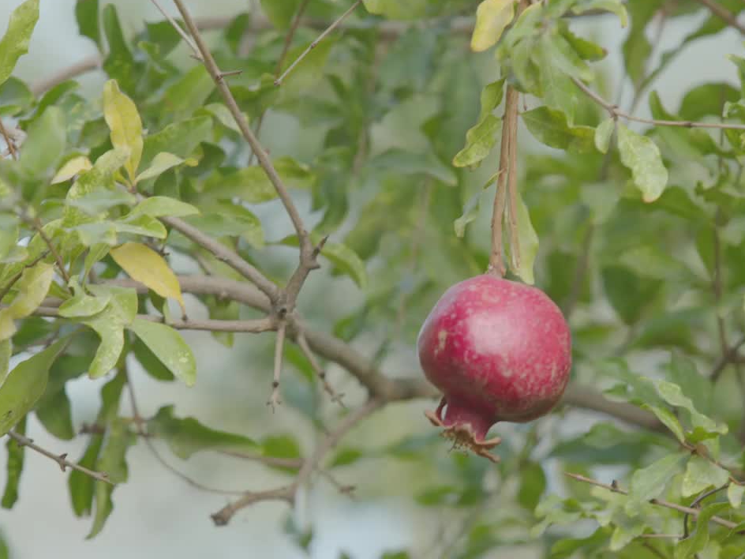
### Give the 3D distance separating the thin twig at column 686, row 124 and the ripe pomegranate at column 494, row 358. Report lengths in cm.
Roughly 16.5 centimetres.

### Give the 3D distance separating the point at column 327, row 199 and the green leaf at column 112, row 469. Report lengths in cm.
Roughly 23.9 centimetres.

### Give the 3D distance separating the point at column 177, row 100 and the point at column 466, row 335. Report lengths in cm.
Roughly 32.9 centimetres.

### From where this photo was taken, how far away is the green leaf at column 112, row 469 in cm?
Depth: 103.1 centimetres.

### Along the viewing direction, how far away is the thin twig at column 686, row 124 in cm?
The camera is 84.6 centimetres from the thin twig at column 686, row 124.

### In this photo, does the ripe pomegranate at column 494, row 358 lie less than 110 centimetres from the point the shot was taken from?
Yes.

